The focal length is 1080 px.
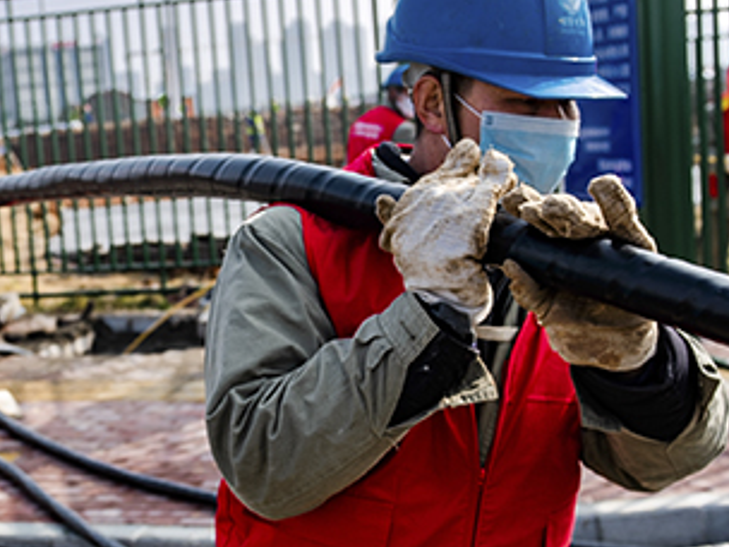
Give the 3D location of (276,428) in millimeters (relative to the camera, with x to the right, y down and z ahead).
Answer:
(-124, 213, 1515)

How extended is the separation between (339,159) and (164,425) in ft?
12.2

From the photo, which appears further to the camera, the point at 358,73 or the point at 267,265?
the point at 358,73

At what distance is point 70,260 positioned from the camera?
9.94m

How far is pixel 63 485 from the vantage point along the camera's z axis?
542cm

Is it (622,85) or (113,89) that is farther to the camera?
(113,89)

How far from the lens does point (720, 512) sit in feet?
15.6

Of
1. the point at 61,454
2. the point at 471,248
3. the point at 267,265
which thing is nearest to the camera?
the point at 471,248

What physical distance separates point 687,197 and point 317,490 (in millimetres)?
4934

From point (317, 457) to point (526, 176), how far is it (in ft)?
1.97

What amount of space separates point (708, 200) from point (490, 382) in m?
4.62

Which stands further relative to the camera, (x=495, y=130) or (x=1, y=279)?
(x=1, y=279)

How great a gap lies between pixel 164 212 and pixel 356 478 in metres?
8.39

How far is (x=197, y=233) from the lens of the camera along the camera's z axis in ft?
31.7

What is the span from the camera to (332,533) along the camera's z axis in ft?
5.45

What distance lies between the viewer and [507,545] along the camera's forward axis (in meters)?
1.77

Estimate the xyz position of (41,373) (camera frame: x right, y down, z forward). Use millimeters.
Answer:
(-2359, 741, 7723)

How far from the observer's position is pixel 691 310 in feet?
4.31

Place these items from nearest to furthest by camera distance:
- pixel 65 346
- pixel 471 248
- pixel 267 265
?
pixel 471 248 < pixel 267 265 < pixel 65 346

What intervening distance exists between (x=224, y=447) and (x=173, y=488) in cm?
370

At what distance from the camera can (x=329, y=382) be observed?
4.86 ft

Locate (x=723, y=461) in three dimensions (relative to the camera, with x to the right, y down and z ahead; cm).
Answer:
(160, 85, 543)

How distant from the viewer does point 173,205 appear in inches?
374
